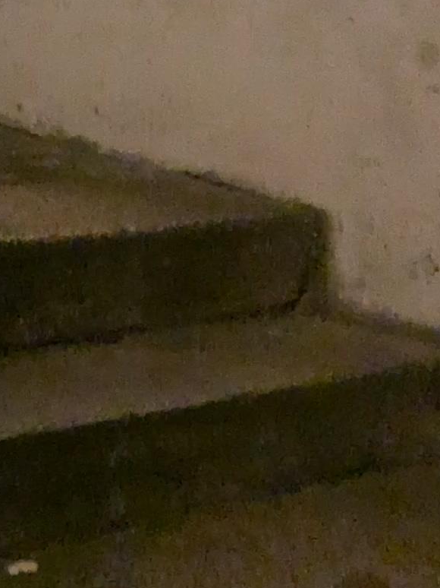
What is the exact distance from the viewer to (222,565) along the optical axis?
146cm

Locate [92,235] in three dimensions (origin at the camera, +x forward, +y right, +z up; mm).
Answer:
(1750, -186, 86)

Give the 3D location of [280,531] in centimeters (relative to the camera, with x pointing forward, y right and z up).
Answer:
(156, 8, -31)

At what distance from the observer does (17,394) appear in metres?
1.53

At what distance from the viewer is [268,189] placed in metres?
2.07

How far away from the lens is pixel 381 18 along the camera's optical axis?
73.1 inches

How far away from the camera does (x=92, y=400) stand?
152cm

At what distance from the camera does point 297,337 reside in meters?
1.86

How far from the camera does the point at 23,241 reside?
1681 millimetres

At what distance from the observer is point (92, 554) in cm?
145

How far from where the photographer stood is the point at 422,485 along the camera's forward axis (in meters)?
1.74

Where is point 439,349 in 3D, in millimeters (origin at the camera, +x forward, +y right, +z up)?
(1840, 324, -83)
